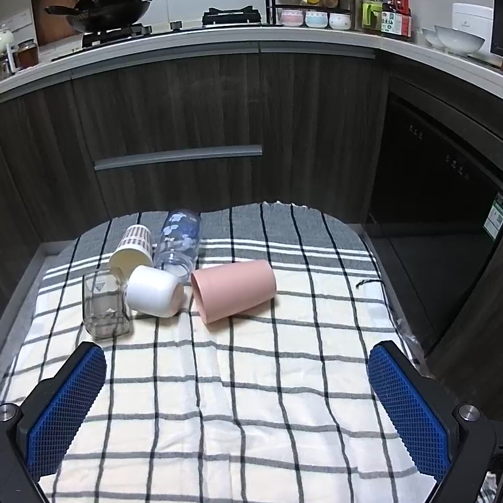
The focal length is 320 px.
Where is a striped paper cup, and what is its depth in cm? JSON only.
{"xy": [131, 252], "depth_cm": 47.2}
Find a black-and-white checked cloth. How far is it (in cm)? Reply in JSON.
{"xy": [232, 415], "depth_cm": 33.8}
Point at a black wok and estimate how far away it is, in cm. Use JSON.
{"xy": [108, 4], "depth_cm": 78.2}
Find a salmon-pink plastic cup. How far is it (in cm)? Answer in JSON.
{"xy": [235, 290], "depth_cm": 41.7}
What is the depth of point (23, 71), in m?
0.79
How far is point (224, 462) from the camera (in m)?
0.29
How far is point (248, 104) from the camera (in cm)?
92.1
